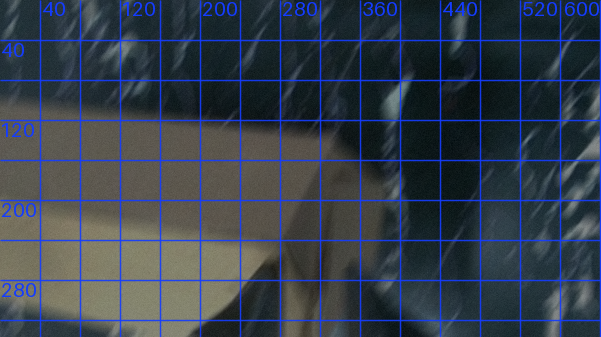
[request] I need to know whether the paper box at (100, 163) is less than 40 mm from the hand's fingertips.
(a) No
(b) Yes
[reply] (a)
